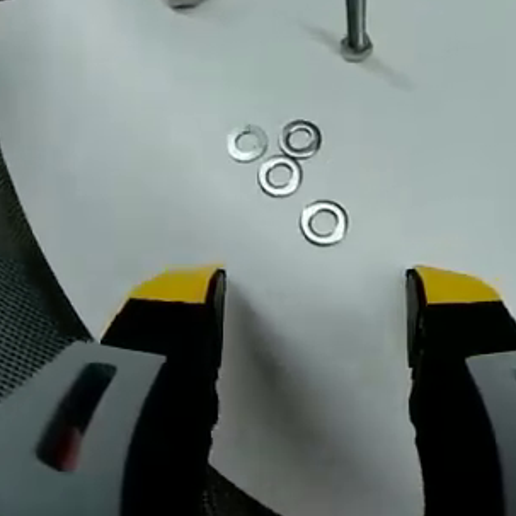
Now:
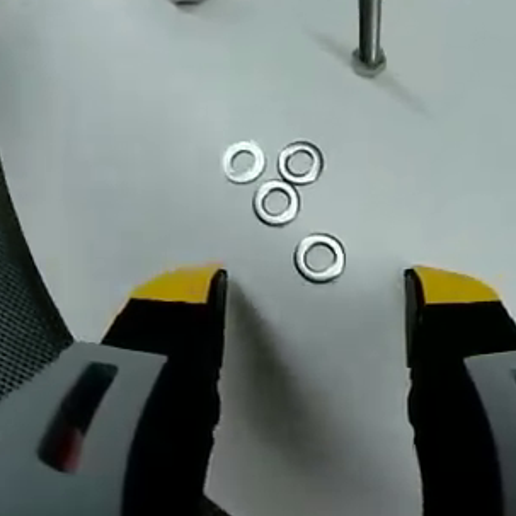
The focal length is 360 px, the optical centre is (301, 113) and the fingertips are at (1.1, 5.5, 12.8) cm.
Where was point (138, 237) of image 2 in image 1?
[146, 223]
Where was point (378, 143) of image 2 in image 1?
[371, 119]
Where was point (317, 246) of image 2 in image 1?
[321, 212]
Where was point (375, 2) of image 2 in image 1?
out of view
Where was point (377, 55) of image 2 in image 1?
[363, 41]
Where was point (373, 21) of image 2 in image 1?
[359, 9]
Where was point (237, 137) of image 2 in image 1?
[238, 121]
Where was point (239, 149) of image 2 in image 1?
[241, 130]
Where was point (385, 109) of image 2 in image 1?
[376, 90]
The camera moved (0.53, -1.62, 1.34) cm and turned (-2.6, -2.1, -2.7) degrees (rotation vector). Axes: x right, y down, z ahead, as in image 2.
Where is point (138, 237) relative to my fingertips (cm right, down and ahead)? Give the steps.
Match in image 1: (146, 223)
Lens distortion: too large to triangulate
Depth by eye ~ 14.4 cm
Right of the camera ~ -7.4 cm
Down from the camera ~ 5.6 cm
From the fingertips = (right, down, depth) - fingertips = (-7.4, 5.6, 14.4) - (1.1, 5.5, 12.8) = (-8.5, 0.1, 1.6) cm
Between the fingers? no
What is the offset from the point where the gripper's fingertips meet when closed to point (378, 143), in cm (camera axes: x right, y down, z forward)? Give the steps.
Match in image 1: (371, 119)
Lens distortion: small
With the camera's turn undone = (371, 119) rotated by (2.6, 2.1, 2.7) degrees = (385, 106)
Parallax in y = 106 - 143 = -37 px
Pixels from centre = 106 - 113 = -7 px
Depth = (focal length * move down - pixels from centre * move ahead) / parallax = (360 * (-1.62) - (-7) * 1.34) / (-37) = (-583.2 - (-9.38)) / (-37) = -573.82 / (-37) = 15.5 cm
Right of the camera = (x - centre x) * depth / focal length = (378 - 301) * 15.5 / 360 = 3.3 cm
Down from the camera = (y - centre y) * depth / focal length = (143 - 113) * 15.5 / 360 = 1.3 cm
From the fingertips = (right, down, depth) - fingertips = (3.3, 1.3, 15.5) - (1.1, 5.5, 12.8) = (2.2, -4.2, 2.7) cm
Between the fingers? no
